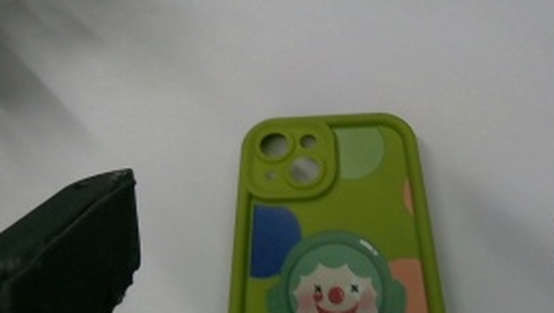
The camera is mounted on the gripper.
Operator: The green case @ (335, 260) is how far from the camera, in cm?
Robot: The scene depth at the green case @ (335, 260) is 15.6 centimeters.
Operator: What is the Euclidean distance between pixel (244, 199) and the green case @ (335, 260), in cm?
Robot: The 3D distance between pixel (244, 199) and the green case @ (335, 260) comes to 4.4 centimeters.
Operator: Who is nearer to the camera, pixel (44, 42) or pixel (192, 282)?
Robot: Measured from the camera, the closer of pixel (44, 42) and pixel (192, 282) is pixel (192, 282).
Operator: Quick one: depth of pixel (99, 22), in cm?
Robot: The camera is separated from pixel (99, 22) by 26.1 centimeters.
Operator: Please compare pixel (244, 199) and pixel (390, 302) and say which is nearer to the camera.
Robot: Of pixel (244, 199) and pixel (390, 302), the one in front from the camera's view is pixel (390, 302).
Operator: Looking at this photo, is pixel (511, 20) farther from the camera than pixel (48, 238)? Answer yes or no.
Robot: yes
